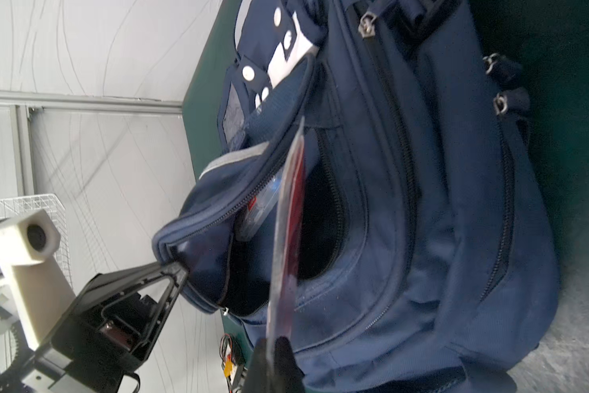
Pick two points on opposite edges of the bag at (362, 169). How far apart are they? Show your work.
Physical size ≈ 37.2 cm
Opposite edges: (220, 113), (552, 245)
Apparent size = sqrt((552 - 220)^2 + (245 - 113)^2) = 357 px
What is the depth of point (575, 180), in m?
0.167
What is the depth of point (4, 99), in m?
0.631
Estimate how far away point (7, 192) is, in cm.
61.2
